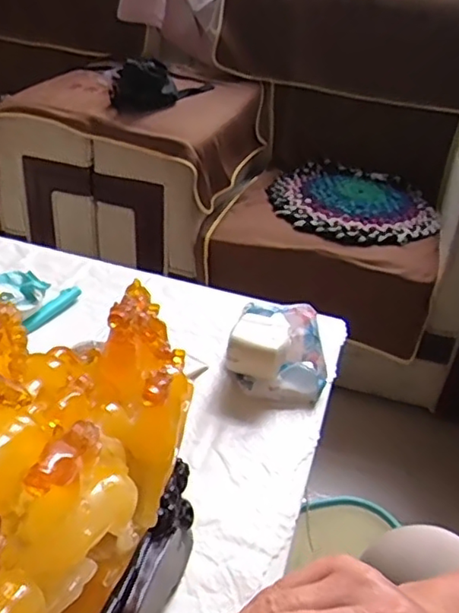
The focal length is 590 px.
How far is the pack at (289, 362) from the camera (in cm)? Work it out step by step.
Opposite edges: (277, 304), (277, 402)
Actual size ~ 11.9 cm
Size in the image = 402 - 304 = 98 px
Distance = focal length * actual size / size in the image = 590 * 11.9 / 98 = 71.6 cm
